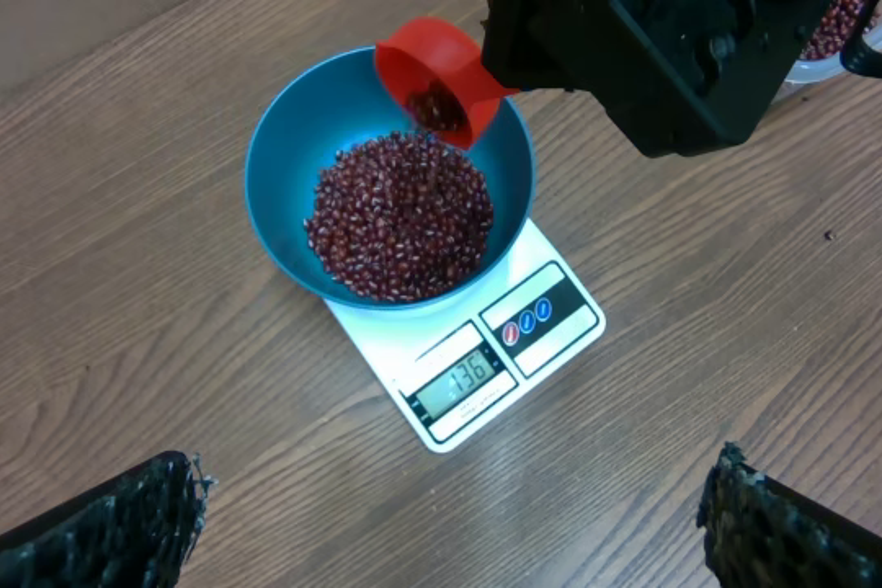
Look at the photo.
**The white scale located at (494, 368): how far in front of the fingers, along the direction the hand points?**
approx. 230 mm

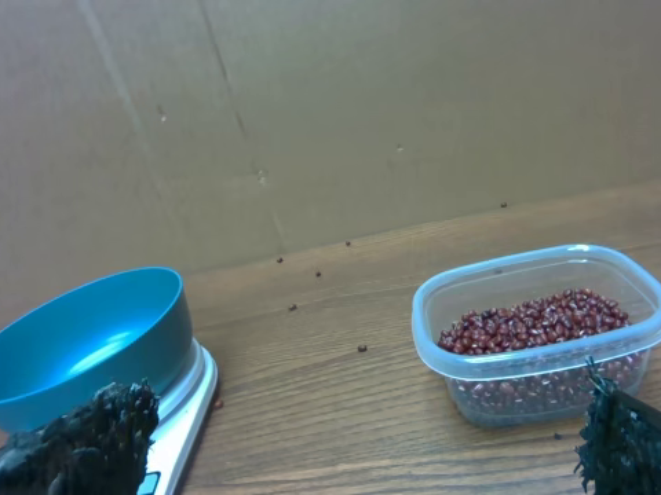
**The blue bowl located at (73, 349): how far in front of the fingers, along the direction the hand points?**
approx. 260 mm

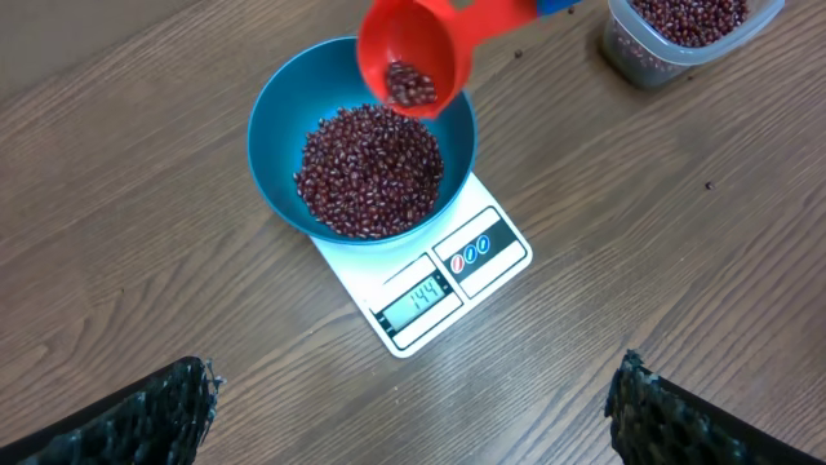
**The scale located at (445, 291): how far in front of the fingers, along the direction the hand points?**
approx. 231 mm

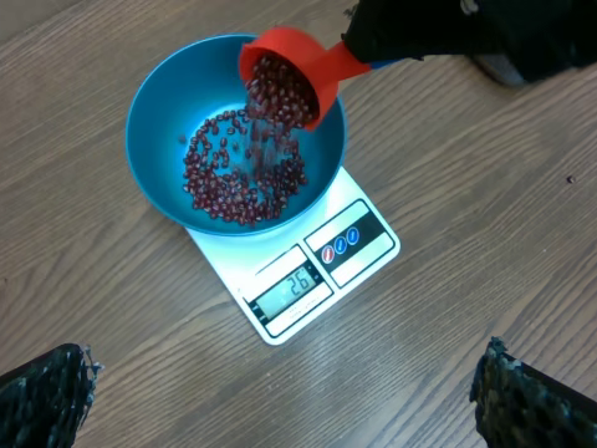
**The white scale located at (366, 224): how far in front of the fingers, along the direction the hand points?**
approx. 264 mm

